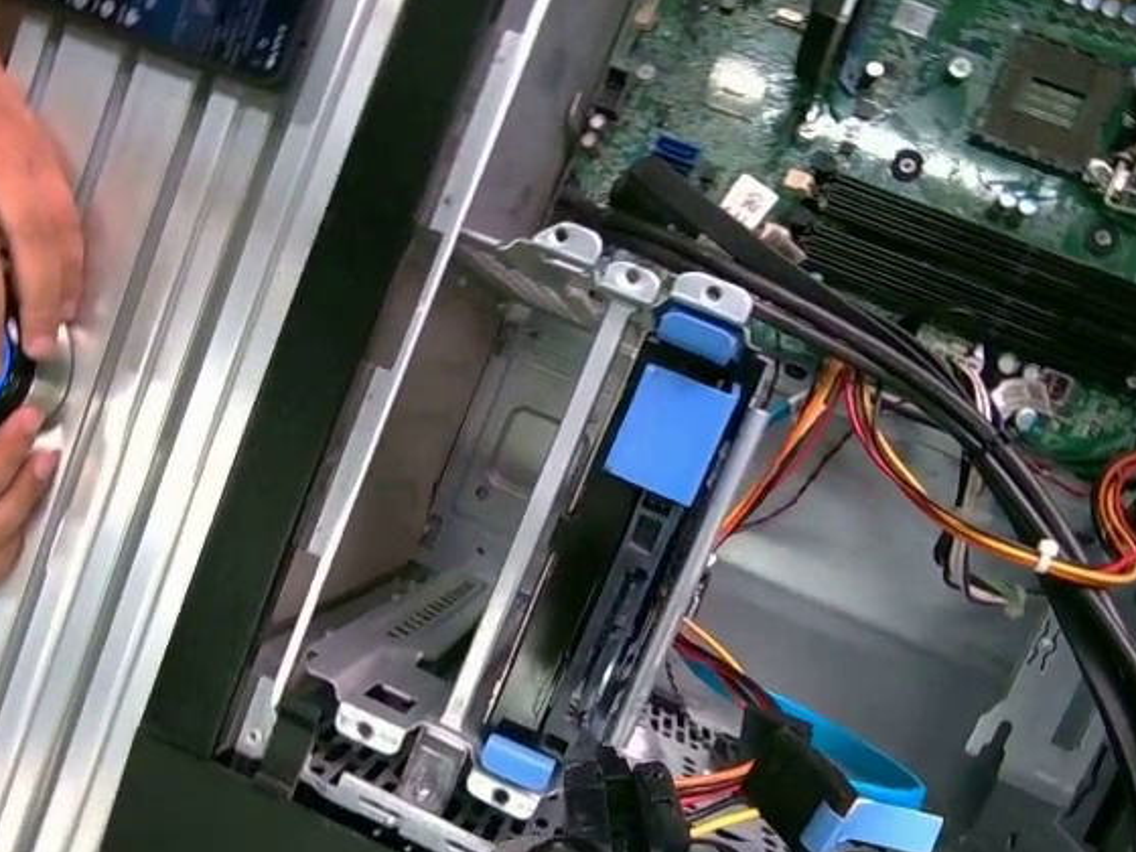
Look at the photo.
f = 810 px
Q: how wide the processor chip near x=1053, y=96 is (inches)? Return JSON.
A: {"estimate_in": 1.6}
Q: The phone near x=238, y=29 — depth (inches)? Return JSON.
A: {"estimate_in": 13.4}
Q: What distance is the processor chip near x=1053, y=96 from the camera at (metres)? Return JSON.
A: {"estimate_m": 0.289}
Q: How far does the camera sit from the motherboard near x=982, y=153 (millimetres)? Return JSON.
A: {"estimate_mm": 295}
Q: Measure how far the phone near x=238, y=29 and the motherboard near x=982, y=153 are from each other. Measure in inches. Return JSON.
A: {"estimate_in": 12.1}
